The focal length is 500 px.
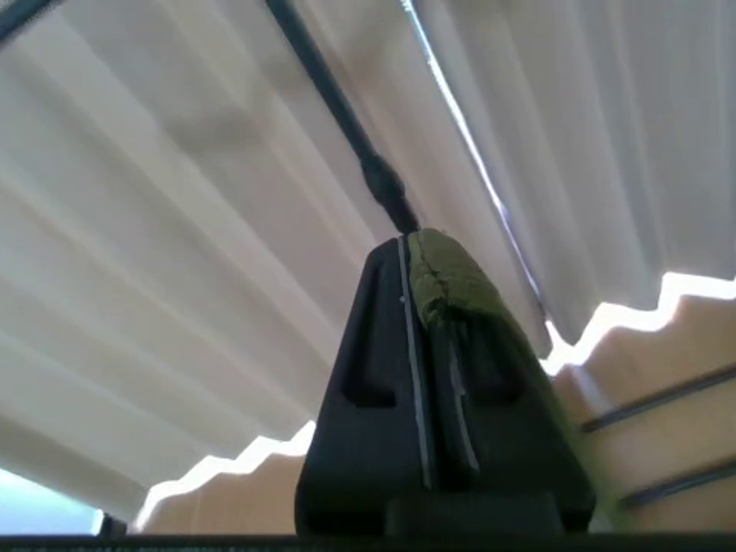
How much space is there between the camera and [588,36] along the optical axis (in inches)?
27.16

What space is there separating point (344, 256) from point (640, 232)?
1.883ft

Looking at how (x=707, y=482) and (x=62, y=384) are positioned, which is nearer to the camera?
(x=707, y=482)

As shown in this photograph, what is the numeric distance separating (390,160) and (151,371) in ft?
2.414

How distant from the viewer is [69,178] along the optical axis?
2.611 ft

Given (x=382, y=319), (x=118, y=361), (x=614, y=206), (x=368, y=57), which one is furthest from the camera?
(x=118, y=361)

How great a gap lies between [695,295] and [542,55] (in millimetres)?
719

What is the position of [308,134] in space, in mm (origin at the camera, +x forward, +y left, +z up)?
(745, 87, 211)

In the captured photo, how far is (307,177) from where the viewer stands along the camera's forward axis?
81.0 centimetres

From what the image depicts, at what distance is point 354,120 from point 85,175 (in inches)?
21.37

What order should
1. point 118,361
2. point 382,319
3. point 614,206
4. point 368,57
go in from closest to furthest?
1. point 382,319
2. point 368,57
3. point 614,206
4. point 118,361

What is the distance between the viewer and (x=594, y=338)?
1.167 metres

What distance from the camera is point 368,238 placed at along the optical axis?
89.4 centimetres

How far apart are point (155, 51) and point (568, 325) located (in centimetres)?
96.8

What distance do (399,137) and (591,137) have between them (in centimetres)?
31.2

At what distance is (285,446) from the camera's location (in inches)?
56.83

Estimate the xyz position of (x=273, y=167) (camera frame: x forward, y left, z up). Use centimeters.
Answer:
(81.2, 15.2, 17.5)

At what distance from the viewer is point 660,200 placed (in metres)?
0.937

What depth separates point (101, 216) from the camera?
847 millimetres

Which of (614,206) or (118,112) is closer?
(118,112)

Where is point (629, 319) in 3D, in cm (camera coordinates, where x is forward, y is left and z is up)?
(114.4, -60.1, -10.0)

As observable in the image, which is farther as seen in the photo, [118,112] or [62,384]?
[62,384]

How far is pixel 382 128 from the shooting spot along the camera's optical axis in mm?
803
